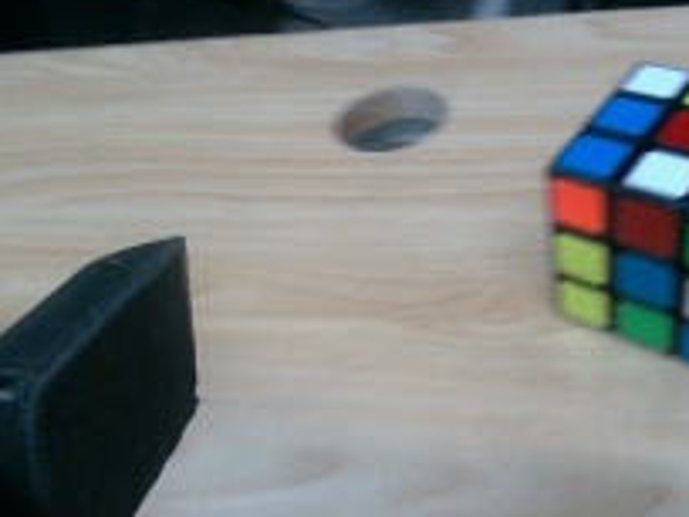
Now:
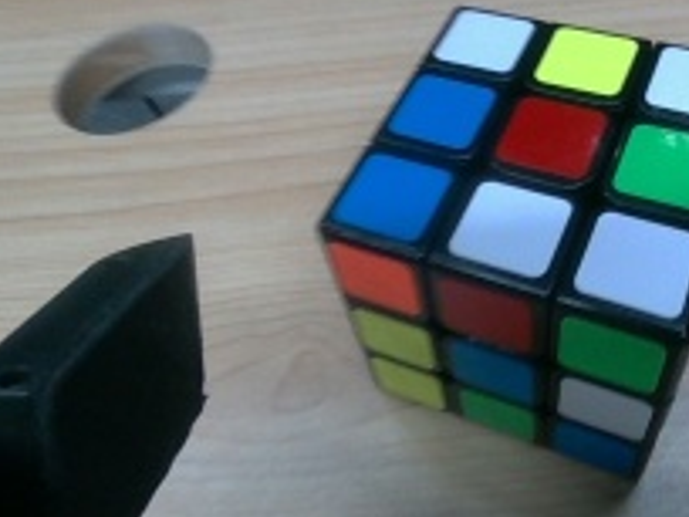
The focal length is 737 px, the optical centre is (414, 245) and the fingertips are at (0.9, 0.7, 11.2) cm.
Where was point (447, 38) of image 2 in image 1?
[630, 79]
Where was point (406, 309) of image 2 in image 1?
[595, 227]
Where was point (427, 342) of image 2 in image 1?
[604, 258]
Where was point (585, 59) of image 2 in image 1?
out of view
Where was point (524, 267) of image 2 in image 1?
[670, 193]
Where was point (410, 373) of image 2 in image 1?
[586, 293]
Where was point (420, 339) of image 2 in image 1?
[599, 256]
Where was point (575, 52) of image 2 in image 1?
out of view
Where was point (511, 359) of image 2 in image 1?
[658, 265]
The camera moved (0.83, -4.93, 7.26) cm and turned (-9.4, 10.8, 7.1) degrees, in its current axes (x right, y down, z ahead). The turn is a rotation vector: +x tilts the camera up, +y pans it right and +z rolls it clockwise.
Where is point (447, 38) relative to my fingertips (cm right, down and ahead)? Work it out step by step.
In image 1: (630, 79)
Lens distortion: small
Corrected for the turn = (630, 79) rotated by (9.4, -10.8, -7.1) degrees = (463, -64)
Parallax in y = -64 − 38 = -102 px
Pixels from centre = -64 − 245 = -309 px
Depth = (focal length × move down − pixels from centre × move ahead) ÷ parallax = (737 × (-4.93) − (-309) × 7.26) ÷ (-102) = (-3633.41 − (-2243.34)) ÷ (-102) = -1390.07 ÷ (-102) = 13.6 cm
Right of the camera = (x − centre x) × depth ÷ focal length = (447 − 414) × 13.6 ÷ 737 = 0.6 cm
Down from the camera = (y − centre y) × depth ÷ focal length = (38 − 245) × 13.6 ÷ 737 = -3.8 cm
Offset = (right, down, depth) − fingertips = (0.6, -3.8, 13.6) − (0.9, 0.7, 11.2) = (-0.3, -4.5, 2.4) cm
Between the fingers? no
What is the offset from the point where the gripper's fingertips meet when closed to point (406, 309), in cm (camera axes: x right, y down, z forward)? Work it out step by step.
In image 1: (595, 227)
Lens distortion: small
Corrected for the turn = (595, 227) rotated by (9.4, -10.8, -7.1) degrees = (444, 93)
Parallax in y = 93 − 309 = -216 px
Pixels from centre = 93 − 245 = -152 px
Depth = (focal length × move down − pixels from centre × move ahead) ÷ parallax = (737 × (-4.93) − (-152) × 7.26) ÷ (-216) = (-3633.41 − (-1103.52)) ÷ (-216) = -2529.89 ÷ (-216) = 11.7 cm
Right of the camera = (x − centre x) × depth ÷ focal length = (406 − 414) × 11.7 ÷ 737 = -0.1 cm
Down from the camera = (y − centre y) × depth ÷ focal length = (309 − 245) × 11.7 ÷ 737 = 1.0 cm
Offset = (right, down, depth) − fingertips = (-0.1, 1.0, 11.7) − (0.9, 0.7, 11.2) = (-1.0, 0.3, 0.5) cm
Between the fingers? yes
